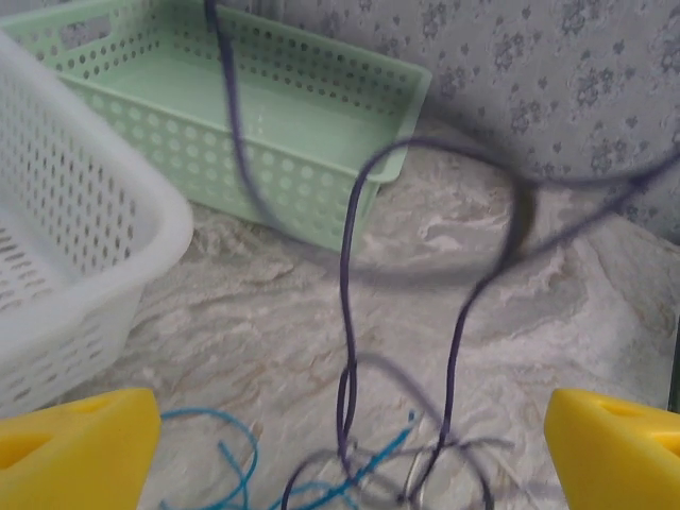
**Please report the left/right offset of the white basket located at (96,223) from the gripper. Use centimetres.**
left 13.8 centimetres

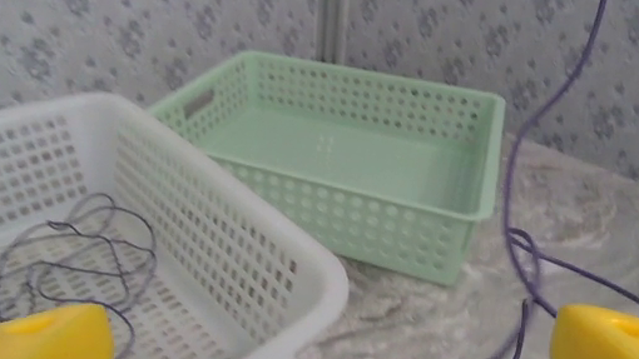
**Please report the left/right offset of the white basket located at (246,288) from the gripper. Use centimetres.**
left 5.6 centimetres

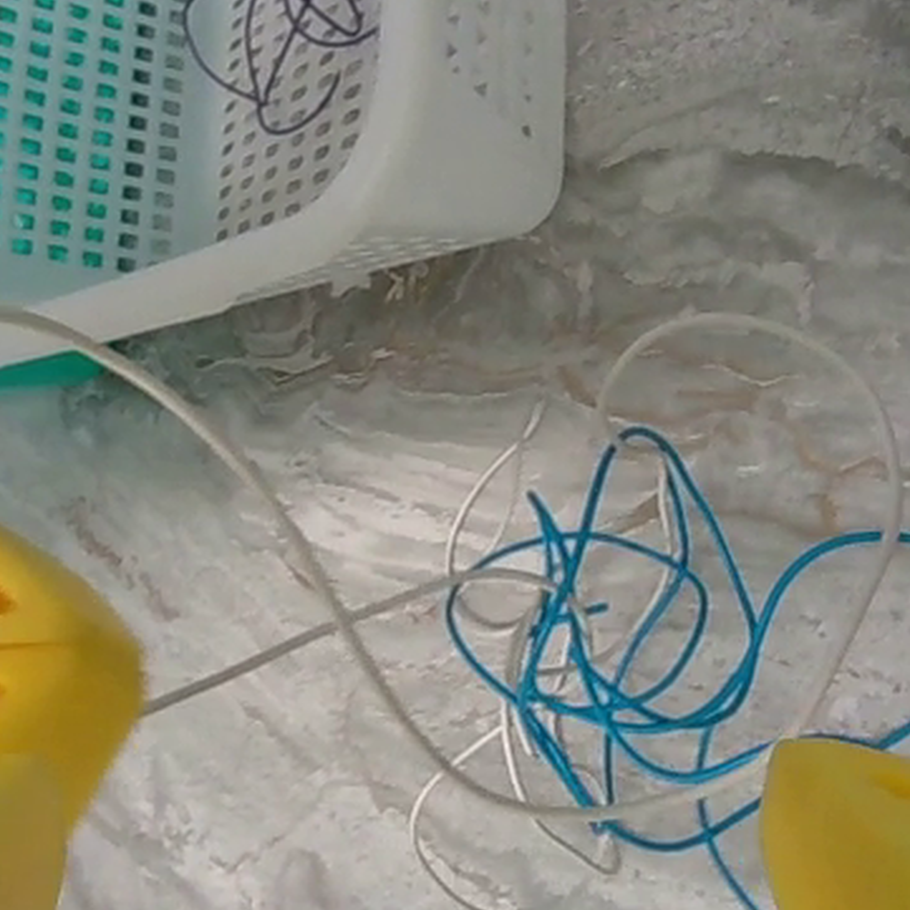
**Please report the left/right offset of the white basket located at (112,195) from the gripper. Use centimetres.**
left 11.8 centimetres

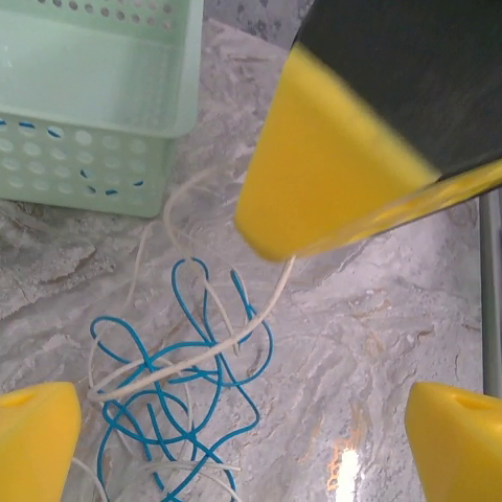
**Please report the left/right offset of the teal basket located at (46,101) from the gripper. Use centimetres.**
left 16.0 centimetres

